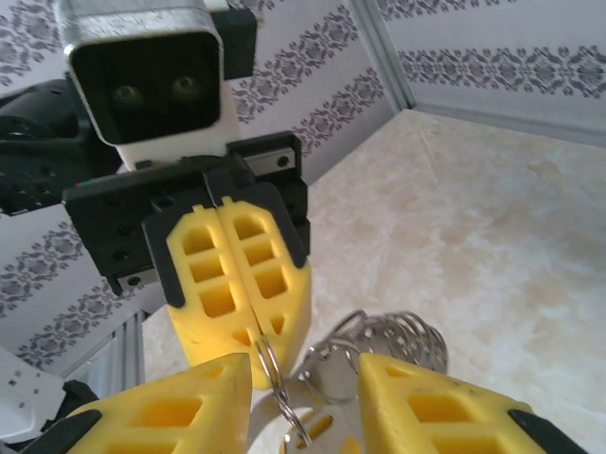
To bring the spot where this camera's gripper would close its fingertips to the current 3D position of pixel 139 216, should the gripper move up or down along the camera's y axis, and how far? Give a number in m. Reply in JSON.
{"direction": "up", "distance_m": 0.041}

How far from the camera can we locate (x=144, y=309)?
0.789m

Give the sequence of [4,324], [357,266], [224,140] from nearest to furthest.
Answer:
[224,140] → [357,266] → [4,324]

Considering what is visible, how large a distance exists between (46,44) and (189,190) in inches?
23.76

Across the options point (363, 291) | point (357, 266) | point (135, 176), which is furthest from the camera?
point (357, 266)

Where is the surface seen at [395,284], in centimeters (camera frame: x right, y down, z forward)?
(11.9, 6.9, 48.1)

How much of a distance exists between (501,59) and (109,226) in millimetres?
606

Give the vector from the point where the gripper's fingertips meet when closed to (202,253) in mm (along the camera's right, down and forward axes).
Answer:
(-35, -27, 34)

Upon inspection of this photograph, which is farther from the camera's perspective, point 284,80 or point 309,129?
point 309,129

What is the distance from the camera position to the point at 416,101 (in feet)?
2.667

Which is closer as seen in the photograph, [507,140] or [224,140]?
[224,140]

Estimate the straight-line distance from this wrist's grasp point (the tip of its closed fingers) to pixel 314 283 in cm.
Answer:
47.3

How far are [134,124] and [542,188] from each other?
491 mm

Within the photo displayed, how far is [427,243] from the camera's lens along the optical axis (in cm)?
50.0

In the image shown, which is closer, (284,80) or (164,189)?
(164,189)

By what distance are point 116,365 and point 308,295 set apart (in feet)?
2.271

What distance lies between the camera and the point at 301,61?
0.723 m

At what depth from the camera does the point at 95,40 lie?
9.8cm

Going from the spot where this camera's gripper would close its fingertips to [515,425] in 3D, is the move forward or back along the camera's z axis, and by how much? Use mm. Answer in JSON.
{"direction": "back", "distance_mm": 34}

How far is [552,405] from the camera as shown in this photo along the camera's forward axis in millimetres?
306

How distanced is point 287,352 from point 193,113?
0.090 m

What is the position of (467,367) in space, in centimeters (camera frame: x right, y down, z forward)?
(16.1, 13.4, 36.3)

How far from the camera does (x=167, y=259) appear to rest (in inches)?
4.92

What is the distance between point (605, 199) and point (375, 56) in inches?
20.48

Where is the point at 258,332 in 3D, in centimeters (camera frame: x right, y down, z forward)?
(-1.4, 3.2, 11.8)

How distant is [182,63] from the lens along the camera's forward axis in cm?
11.5

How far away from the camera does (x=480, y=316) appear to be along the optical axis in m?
0.391
